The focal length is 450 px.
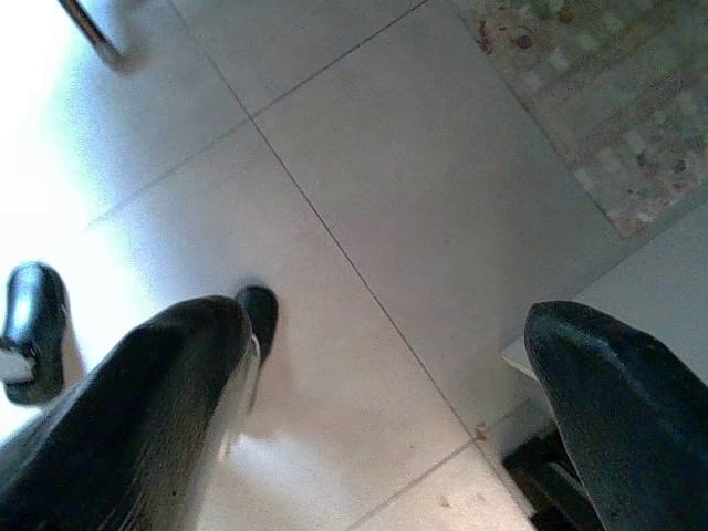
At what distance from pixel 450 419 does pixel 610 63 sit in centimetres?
58.0

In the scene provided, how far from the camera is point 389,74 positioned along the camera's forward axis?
64.3 centimetres

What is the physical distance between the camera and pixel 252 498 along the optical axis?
2.147ft

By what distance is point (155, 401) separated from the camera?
0.207ft

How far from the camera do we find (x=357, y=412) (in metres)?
0.657

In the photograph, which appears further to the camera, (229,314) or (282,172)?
(282,172)

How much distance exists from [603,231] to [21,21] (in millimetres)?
878

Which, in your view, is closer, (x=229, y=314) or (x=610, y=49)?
(x=229, y=314)

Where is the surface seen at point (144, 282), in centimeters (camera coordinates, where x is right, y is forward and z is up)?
(-29.8, 63.6, -3.1)

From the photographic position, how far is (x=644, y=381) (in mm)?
65

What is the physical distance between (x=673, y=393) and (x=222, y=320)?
0.248ft

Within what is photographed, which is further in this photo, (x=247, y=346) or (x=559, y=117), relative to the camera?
(x=559, y=117)

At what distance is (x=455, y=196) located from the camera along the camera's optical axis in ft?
2.149

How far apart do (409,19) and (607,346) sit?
2.217 feet

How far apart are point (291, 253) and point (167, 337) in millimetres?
578

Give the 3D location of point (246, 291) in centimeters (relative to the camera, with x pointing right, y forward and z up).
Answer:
(-15.3, 63.5, -4.3)

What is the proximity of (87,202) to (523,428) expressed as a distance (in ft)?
2.347

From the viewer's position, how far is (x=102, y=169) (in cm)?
62.6

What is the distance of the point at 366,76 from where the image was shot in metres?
0.640

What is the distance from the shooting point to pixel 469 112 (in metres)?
0.657

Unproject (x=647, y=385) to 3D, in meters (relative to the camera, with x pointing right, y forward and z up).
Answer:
(0.042, 0.065, -0.018)
